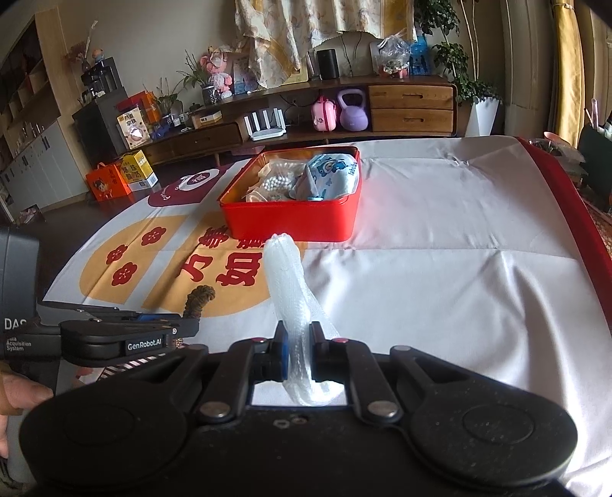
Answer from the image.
Seen from the camera, point [411, 119] lies at a depth of 1.39 m.
Seen from the camera, point [413, 123] lies at a depth of 1.41 m.
Seen from the camera, point [167, 218] lies at a depth of 0.51 m.
Seen from the camera, point [293, 425] lies at a depth of 0.05 m.
Seen from the camera, point [368, 302] lies at a depth of 0.28 m.
